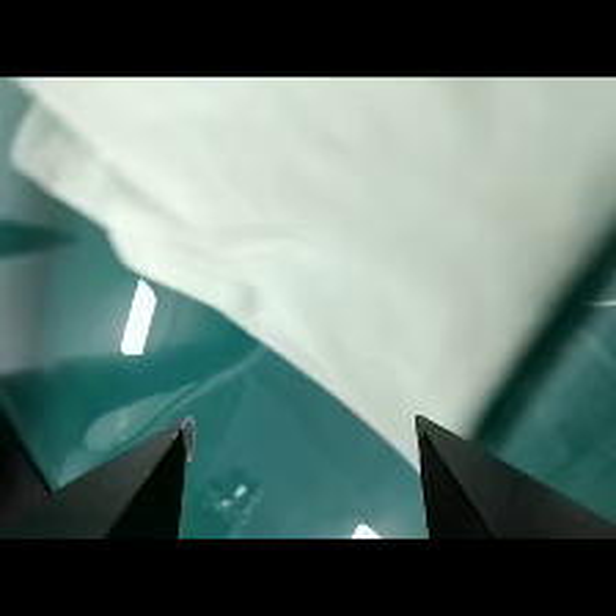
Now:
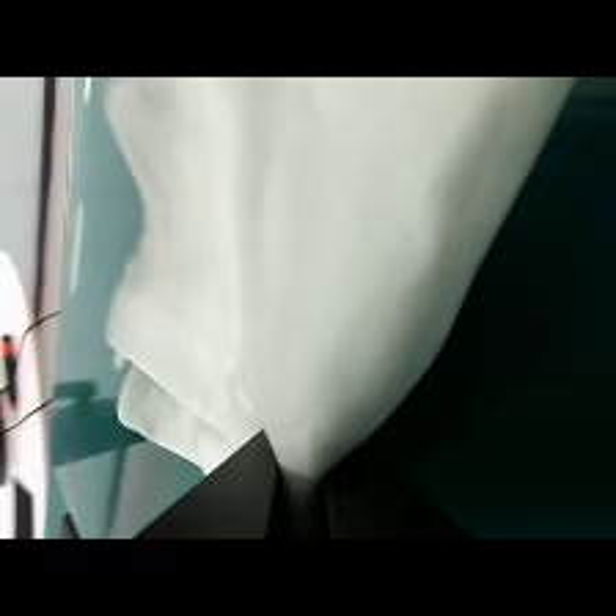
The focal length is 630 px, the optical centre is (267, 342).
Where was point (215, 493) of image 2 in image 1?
on the gripper
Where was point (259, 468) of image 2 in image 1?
on the gripper
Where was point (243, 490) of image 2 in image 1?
on the gripper
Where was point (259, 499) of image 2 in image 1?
on the gripper
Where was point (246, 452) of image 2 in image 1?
on the gripper
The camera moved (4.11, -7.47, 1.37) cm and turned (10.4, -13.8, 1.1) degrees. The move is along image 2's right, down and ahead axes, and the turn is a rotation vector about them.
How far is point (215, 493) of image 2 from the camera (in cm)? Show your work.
Same point in image 1: it moves with the camera, so can't triangulate
Estimated depth ~ 12.0 cm
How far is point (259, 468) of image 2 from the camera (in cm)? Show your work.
Same point in image 1: it moves with the camera, so can't triangulate
Estimated depth ~ 13.3 cm
